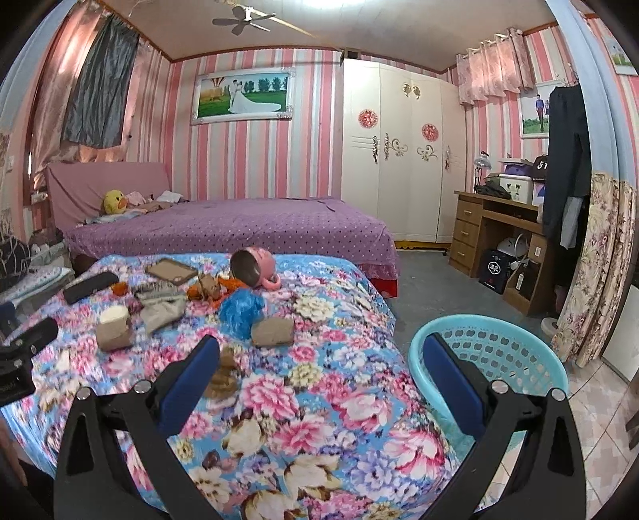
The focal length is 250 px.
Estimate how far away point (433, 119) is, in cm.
226.5
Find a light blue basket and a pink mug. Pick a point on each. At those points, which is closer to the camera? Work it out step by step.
Light blue basket: pixel (504, 351), depth ≈ 31.4 cm
Pink mug: pixel (251, 264), depth ≈ 46.5 cm
Compare the depths: 31.4 < 46.5
Answer: light blue basket
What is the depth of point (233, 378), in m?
0.218
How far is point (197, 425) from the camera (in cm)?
17.2
